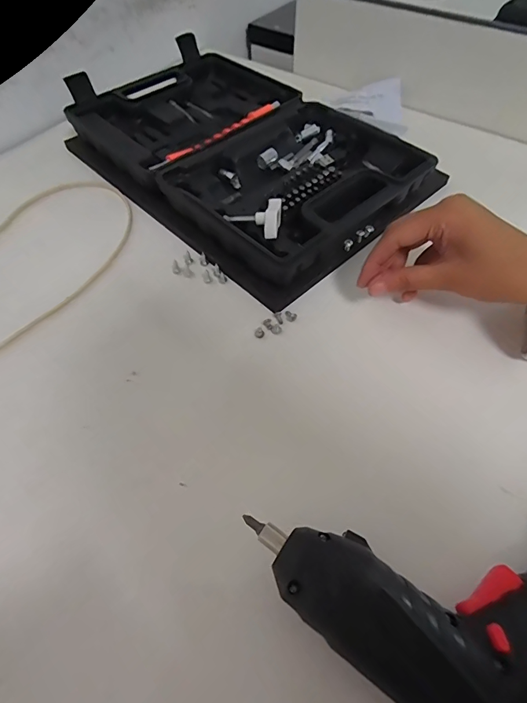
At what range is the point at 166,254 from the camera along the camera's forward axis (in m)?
0.350

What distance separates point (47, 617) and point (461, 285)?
0.310 m

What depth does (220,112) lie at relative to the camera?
1.494 feet

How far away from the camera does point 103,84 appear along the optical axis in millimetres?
506

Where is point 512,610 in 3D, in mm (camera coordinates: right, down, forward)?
(113, 118, 180)

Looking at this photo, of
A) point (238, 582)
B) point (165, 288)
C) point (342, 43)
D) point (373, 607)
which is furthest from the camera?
point (342, 43)

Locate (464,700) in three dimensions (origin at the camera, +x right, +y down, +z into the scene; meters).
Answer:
(0.080, 0.139, 0.157)

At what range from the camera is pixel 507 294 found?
259 mm

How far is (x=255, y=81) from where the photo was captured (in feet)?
1.558

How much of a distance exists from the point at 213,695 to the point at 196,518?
8.0cm

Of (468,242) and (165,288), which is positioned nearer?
(468,242)

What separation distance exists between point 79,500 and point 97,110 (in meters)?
0.405

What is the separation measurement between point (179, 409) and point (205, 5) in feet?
2.016

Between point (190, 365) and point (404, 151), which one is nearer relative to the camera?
point (190, 365)

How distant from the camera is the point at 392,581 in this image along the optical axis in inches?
7.35

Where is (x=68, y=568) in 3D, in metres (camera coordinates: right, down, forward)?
(-0.107, 0.120, 0.218)

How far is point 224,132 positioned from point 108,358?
271 millimetres

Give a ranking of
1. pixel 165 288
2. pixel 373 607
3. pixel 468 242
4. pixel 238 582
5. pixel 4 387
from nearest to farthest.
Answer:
pixel 373 607
pixel 238 582
pixel 468 242
pixel 4 387
pixel 165 288

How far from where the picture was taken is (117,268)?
0.339 meters

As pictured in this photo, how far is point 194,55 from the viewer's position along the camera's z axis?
19.31 inches

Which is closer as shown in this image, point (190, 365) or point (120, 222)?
point (190, 365)

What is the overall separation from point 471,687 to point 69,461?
0.783 ft

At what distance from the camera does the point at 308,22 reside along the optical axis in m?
0.496
